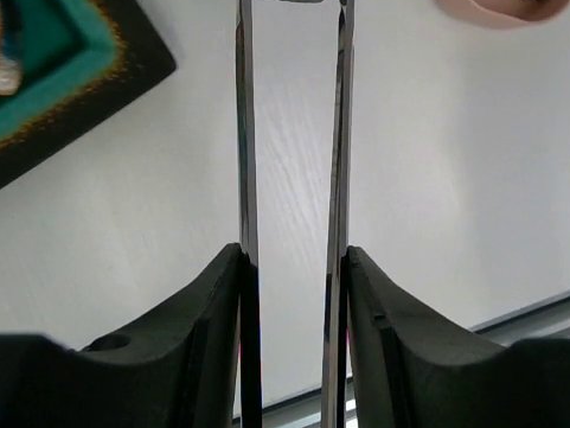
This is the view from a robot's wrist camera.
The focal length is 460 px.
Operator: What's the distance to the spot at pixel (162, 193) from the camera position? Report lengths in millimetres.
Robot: About 338 millimetres.
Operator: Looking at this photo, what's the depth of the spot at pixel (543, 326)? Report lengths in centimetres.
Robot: About 42.2 centimetres.
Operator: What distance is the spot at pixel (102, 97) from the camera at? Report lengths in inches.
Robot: About 11.7 inches.
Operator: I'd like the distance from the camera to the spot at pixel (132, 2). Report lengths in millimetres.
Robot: About 285 millimetres.
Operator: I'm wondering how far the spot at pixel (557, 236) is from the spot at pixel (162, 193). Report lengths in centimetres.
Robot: About 34.2 centimetres.
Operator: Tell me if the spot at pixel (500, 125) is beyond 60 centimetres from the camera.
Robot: No.
